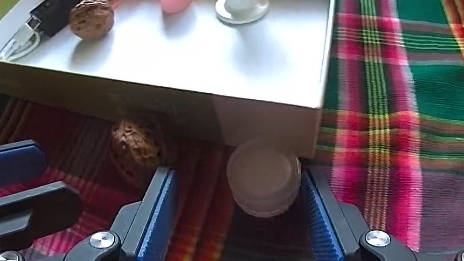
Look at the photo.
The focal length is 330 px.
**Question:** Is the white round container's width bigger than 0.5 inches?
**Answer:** Yes.

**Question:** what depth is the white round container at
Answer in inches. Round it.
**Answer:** 5 inches.

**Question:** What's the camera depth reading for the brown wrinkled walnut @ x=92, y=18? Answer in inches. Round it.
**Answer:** 7 inches.

